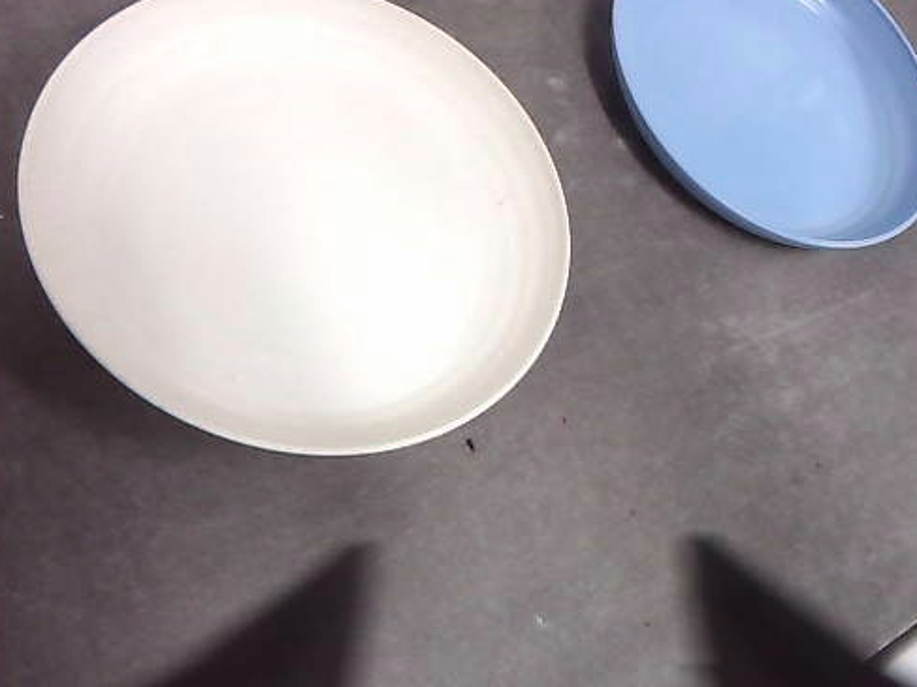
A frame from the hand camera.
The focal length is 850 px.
**I'd like to know which is nearer the camera: the white plate seen at (290, 215) or the blue plate seen at (778, 79).**
the white plate

